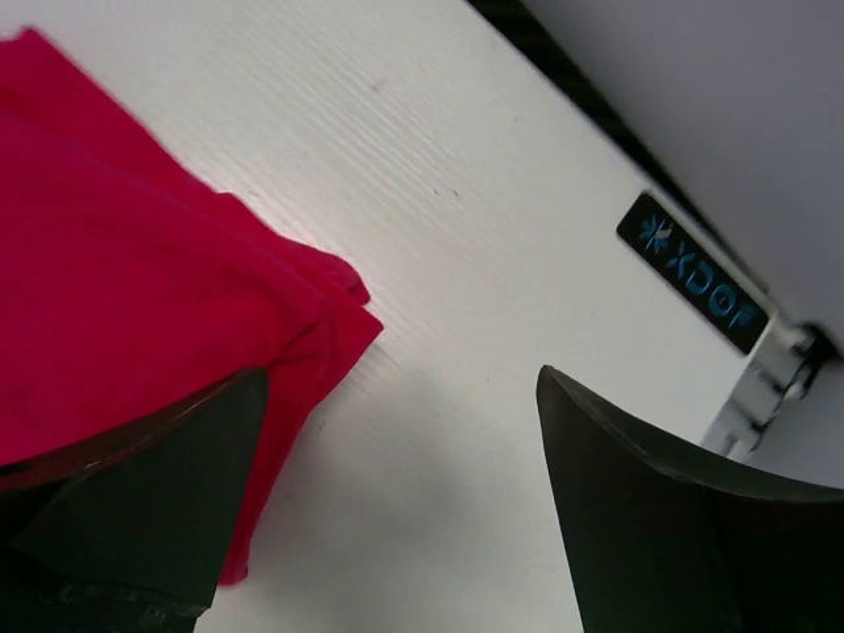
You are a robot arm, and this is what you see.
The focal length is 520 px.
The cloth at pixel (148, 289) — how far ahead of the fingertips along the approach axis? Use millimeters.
47 mm
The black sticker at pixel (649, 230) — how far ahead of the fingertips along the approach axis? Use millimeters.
141 mm
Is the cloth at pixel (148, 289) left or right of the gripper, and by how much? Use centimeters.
9.5 cm left
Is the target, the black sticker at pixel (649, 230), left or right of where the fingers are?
Right
